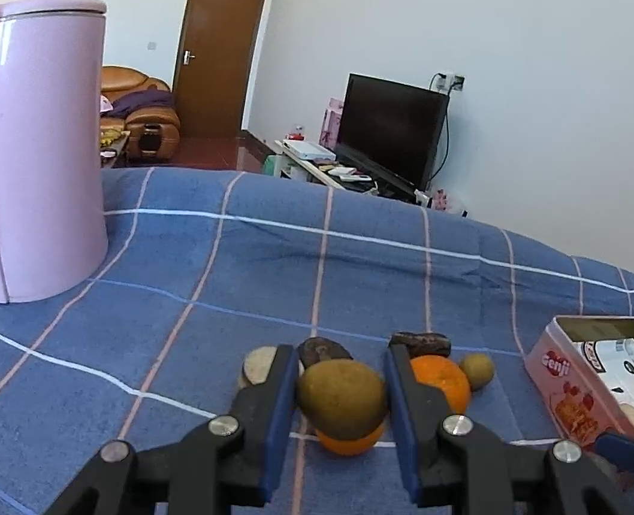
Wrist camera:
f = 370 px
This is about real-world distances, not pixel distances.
As the crow flies, point [587, 38] to point [144, 163] is 312.5 cm.
The depth at point [144, 163] is 282.4 cm.
A string stretched from point [571, 85] to point [278, 99] would measure 278.2 cm.
